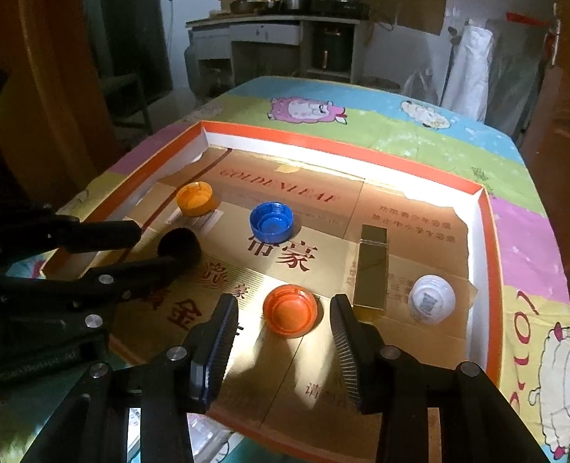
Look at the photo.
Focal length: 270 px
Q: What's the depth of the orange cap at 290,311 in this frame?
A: 152mm
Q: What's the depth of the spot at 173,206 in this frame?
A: 217mm
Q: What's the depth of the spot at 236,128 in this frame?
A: 266mm
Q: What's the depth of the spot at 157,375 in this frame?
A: 64mm
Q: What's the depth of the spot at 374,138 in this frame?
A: 306mm
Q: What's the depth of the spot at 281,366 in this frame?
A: 136mm
